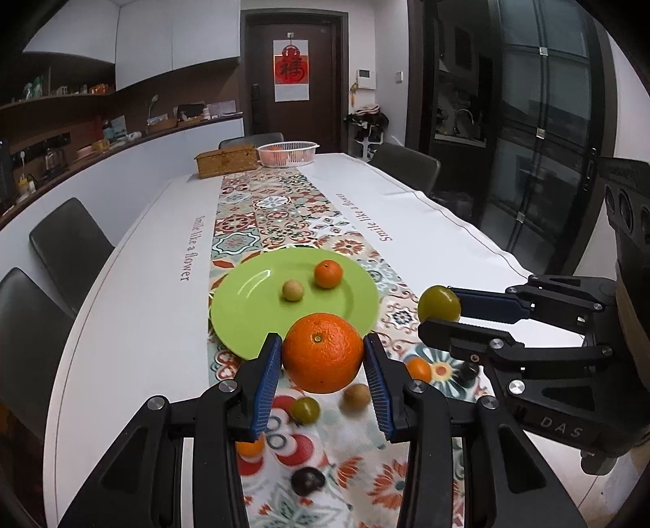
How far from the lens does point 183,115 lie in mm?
1498

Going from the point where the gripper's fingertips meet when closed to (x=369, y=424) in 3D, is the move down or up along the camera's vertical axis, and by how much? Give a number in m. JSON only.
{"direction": "down", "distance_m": 0.108}

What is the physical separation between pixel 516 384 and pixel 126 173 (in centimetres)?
200.8

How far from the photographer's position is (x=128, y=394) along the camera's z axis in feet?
0.692

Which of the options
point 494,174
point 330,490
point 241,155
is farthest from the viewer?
point 494,174

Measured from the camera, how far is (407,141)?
1.745 meters

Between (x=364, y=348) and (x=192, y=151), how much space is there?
204.4 centimetres

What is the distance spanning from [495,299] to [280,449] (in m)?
0.213

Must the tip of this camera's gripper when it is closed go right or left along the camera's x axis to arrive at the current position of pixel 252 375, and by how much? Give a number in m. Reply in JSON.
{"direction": "left", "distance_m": 0.026}

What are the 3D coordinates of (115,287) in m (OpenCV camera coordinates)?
(-0.405, 0.023, 0.365)

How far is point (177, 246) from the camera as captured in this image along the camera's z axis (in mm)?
475

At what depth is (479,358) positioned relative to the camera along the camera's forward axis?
9.8cm

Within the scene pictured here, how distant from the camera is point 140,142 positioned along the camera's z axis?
134.5 cm

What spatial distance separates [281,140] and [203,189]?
0.629 metres

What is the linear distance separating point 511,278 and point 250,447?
492 mm

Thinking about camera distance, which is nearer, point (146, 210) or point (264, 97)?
point (146, 210)

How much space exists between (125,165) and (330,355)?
1933 mm

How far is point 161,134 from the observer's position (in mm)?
1388

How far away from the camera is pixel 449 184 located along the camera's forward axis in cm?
211.1

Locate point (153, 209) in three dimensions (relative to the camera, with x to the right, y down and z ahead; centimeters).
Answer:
(-56.1, -22.2, 67.3)

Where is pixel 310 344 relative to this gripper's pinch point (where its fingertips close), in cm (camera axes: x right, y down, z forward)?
(-0.5, -0.4, -2.1)

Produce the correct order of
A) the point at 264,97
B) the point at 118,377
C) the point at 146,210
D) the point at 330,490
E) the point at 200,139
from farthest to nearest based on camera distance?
the point at 264,97 → the point at 200,139 → the point at 146,210 → the point at 118,377 → the point at 330,490

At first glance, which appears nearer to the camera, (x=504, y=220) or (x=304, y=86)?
(x=504, y=220)

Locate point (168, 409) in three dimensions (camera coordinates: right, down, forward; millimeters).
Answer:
(-50, 44, 62)

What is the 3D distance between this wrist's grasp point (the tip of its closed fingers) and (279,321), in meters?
0.187

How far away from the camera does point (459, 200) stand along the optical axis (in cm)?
204.6

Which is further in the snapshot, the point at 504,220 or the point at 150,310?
the point at 504,220
